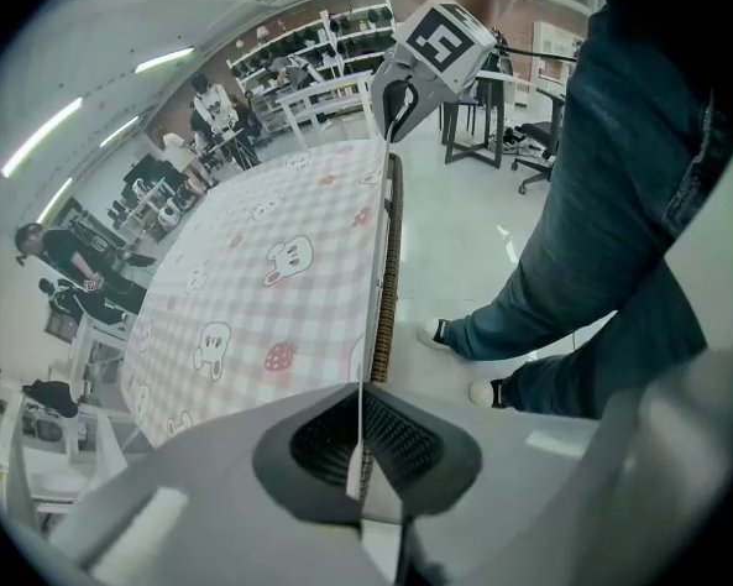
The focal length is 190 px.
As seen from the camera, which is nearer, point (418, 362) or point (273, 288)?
point (273, 288)

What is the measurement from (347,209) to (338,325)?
18.3cm

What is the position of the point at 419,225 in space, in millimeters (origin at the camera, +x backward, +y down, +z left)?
(-1066, -403, -321)

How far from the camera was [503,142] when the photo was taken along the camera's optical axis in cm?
130.3

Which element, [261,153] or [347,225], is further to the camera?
[261,153]

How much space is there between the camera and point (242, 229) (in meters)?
0.323

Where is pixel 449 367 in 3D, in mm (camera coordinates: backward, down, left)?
(-716, 310, -345)

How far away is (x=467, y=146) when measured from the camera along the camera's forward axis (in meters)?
1.341

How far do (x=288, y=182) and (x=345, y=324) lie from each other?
367 mm

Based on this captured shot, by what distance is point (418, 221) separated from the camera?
1079 mm

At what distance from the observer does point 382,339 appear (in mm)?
168

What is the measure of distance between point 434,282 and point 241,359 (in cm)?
86.0

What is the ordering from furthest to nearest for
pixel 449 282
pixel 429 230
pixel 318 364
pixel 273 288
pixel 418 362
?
1. pixel 429 230
2. pixel 449 282
3. pixel 418 362
4. pixel 273 288
5. pixel 318 364

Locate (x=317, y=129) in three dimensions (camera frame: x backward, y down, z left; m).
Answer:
(-1.788, -2.009, 0.581)

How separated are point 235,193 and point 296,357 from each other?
51.6 cm

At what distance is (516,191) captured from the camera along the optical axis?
105.8 cm

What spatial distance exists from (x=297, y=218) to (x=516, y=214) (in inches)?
52.29

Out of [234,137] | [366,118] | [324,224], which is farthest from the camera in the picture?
[234,137]

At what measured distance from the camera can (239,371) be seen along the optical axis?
0.625 ft

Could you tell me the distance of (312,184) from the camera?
335mm

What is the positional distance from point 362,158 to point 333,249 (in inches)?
9.60

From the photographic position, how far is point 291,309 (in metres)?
0.215

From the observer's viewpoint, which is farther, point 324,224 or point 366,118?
point 366,118
